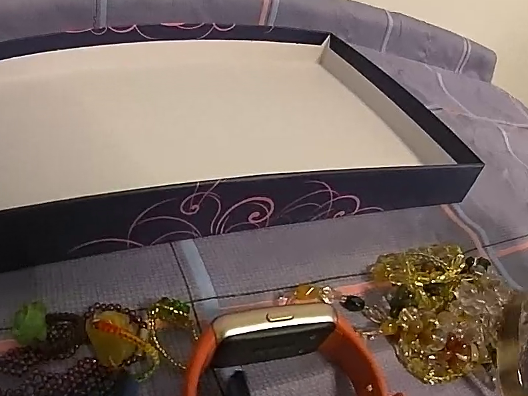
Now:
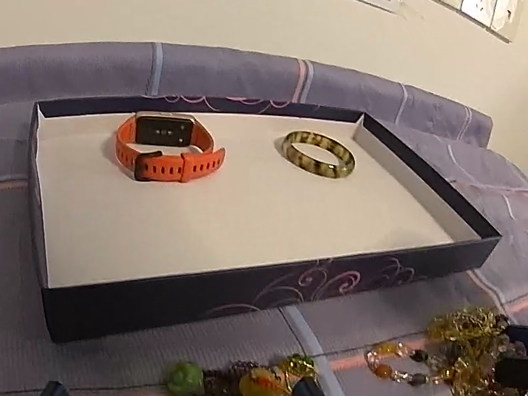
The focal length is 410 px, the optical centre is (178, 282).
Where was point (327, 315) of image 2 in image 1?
[233, 251]
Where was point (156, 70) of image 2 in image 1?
[101, 7]
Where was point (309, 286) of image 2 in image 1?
[199, 215]
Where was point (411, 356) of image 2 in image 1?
[342, 303]
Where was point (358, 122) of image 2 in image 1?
[323, 44]
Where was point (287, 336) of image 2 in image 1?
[173, 275]
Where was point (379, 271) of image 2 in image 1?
[301, 198]
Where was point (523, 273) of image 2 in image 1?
[518, 213]
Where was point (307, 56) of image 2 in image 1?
out of view
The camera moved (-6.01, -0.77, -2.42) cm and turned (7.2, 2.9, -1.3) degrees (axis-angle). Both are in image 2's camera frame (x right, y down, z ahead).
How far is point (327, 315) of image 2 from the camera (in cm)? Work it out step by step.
Same point in image 1: (233, 251)
Lens distortion: too large to triangulate
Depth ≈ 19.3 cm
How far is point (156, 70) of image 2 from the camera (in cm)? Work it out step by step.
Same point in image 1: (101, 7)
Lens distortion: too large to triangulate
Depth ≈ 35.9 cm
